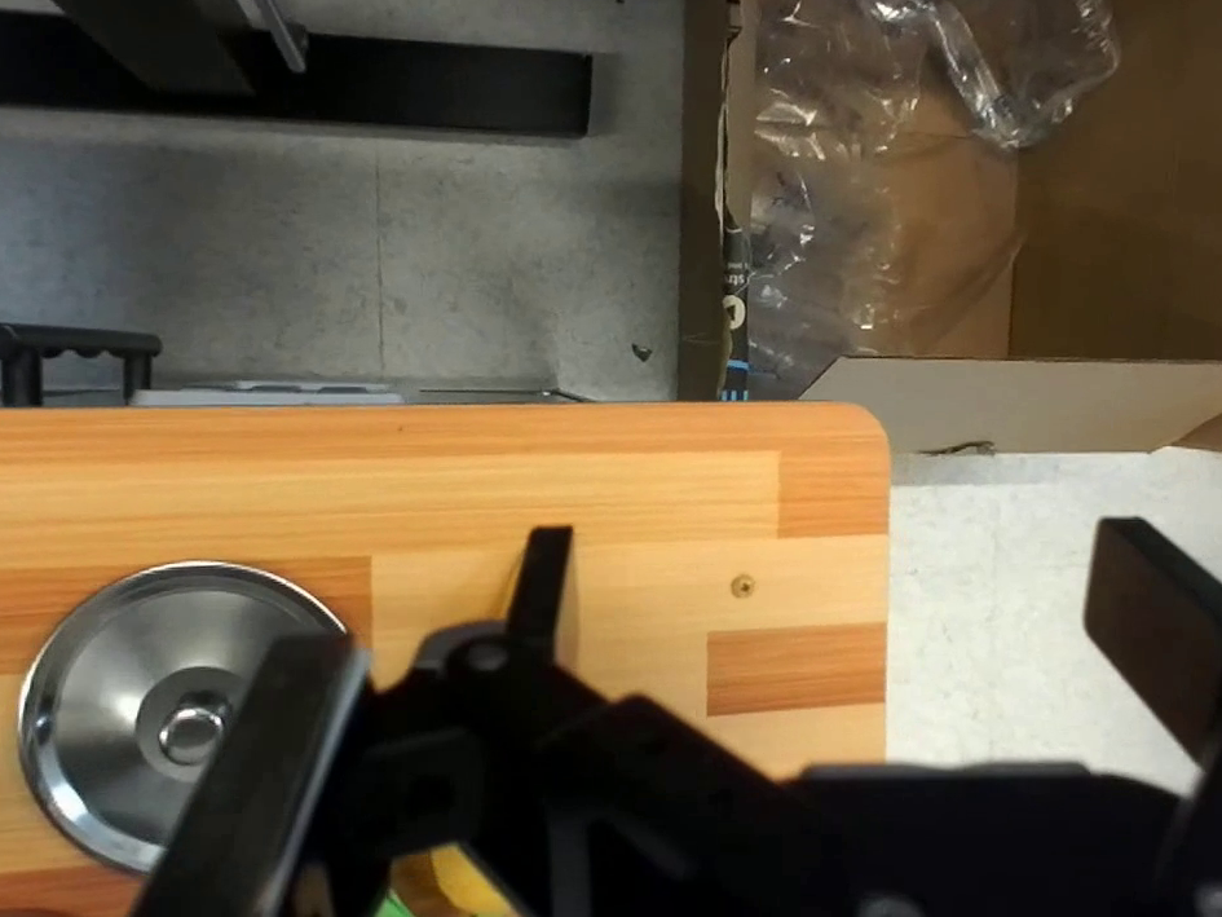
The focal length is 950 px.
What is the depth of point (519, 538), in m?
0.30
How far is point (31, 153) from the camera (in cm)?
74.7
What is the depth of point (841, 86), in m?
0.84
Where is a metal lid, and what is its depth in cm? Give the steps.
Position in the image: (144, 666)
Endpoints: (48, 815), (249, 567)
Span in the image = sqrt((249 - 48)^2 + (815 - 567)^2) = 319 px
Physical span ≈ 8.8 cm
Depth = focal length * physical span / span in the image = 950 * 8.8 / 319 = 26.2 cm
